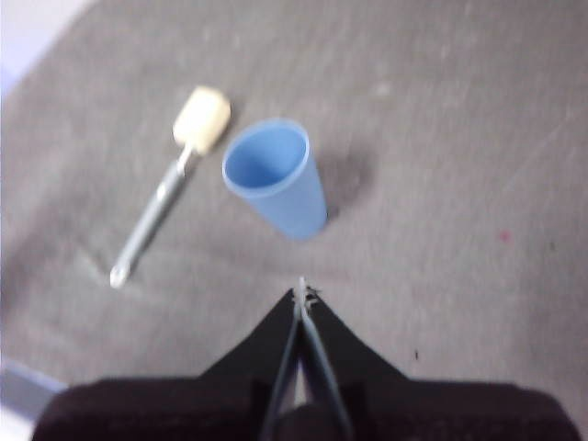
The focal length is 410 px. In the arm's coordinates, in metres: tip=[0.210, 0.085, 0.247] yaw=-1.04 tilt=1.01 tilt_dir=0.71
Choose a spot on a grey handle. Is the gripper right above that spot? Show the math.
Grey handle: pixel (172, 181)
Where the gripper would land: (383, 426)
Offset right in the picture ≈ -0.231 m
Offset up in the picture ≈ 0.285 m
Picture right, in the arm's axes = (cos(yaw), sin(yaw)) = (cos(-1.04), sin(-1.04)) = (0.506, -0.862)
Picture up, in the arm's axes = (-sin(yaw), cos(yaw)) = (0.862, 0.506)
Move = offset right × picture right + offset up × picture up = -0.231 × (0.506, -0.862) + 0.285 × (0.862, 0.506) = (0.129, 0.343) m
New position = tip + move = (0.210, 0.085) + (0.129, 0.343) = (0.339, 0.428) m
Length of the move = √(0.129² + 0.343²) = 0.366 m
Lined up (within 0.02 m)? 0.366 ≥ 0.02, so no
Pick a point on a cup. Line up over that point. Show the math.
Cup: pixel (268, 164)
Where the gripper would land: (383, 426)
Offset right in the picture ≈ -0.082 m
Offset up in the picture ≈ 0.232 m
Picture right, in the arm's axes = (cos(yaw), sin(yaw)) = (cos(-1.04), sin(-1.04)) = (0.506, -0.862)
Picture up, in the arm's axes = (-sin(yaw), cos(yaw)) = (0.862, 0.506)
Move = offset right × picture right + offset up × picture up = -0.082 × (0.506, -0.862) + 0.232 × (0.862, 0.506) = (0.158, 0.188) m
New position = tip + move = (0.210, 0.085) + (0.158, 0.188) = (0.368, 0.273) m
Length of the move = √(0.158² + 0.188²) = 0.246 m
Lined up before moving (within 0.02 m)? 0.246 ≥ 0.02, so no
